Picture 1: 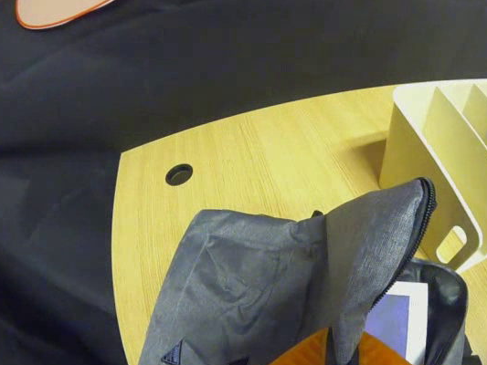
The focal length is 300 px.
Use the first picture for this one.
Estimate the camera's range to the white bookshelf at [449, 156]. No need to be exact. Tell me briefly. 14 in.
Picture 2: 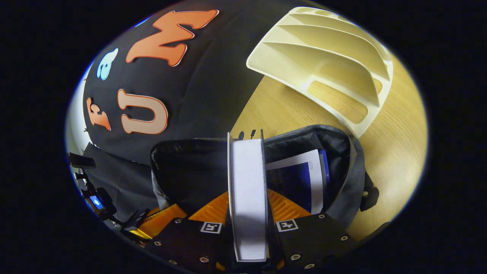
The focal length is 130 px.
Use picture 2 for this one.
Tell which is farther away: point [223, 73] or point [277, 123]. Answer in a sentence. It would be point [223, 73].
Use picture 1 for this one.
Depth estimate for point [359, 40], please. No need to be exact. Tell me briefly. 20 in or so.
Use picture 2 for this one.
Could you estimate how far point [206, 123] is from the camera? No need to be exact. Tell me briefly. Depth: 25 in.
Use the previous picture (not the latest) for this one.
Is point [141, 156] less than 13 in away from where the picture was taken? no
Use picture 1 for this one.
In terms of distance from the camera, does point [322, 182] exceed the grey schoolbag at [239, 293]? yes
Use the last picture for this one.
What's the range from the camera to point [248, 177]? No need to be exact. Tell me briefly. Depth: 5 in.
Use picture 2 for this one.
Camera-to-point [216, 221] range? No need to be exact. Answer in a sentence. That's 3 in.
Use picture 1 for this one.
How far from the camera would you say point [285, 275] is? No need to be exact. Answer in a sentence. It's roughly 13 in from the lens.
